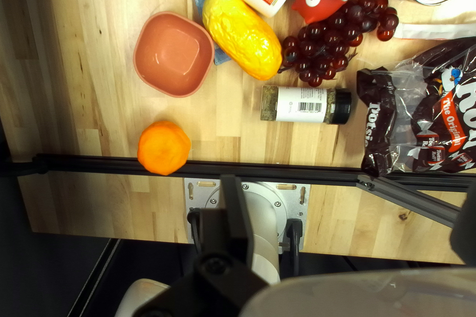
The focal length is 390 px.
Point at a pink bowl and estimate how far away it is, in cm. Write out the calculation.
Position in the image: (174, 51)
Edge pixels: (139, 36), (207, 72)
Apparent size = √((207 - 139)² + (72 - 36)²) = 77 px
Real size ≈ 9.6 cm
Depth = focal length × real size / apparent size = 390 × 9.6 / 77 = 48.6 cm
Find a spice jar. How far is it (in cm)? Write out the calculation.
Position in the image: (292, 104)
Edge pixels: (261, 102), (351, 107)
Apparent size = √((351 - 261)² + (107 - 102)²) = 90 px
Real size ≈ 10.7 cm
Depth = focal length × real size / apparent size = 390 × 10.7 / 90 = 46.4 cm
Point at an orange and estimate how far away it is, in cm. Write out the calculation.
Position in the image: (164, 141)
Edge pixels: (156, 173), (171, 122)
Apparent size = √((171 - 156)² + (173 - 122)²) = 53 px
Real size ≈ 7.2 cm
Depth = focal length × real size / apparent size = 390 × 7.2 / 53 = 53.0 cm
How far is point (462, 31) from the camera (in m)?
0.427
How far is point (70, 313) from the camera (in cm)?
89.8
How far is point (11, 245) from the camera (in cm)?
69.0
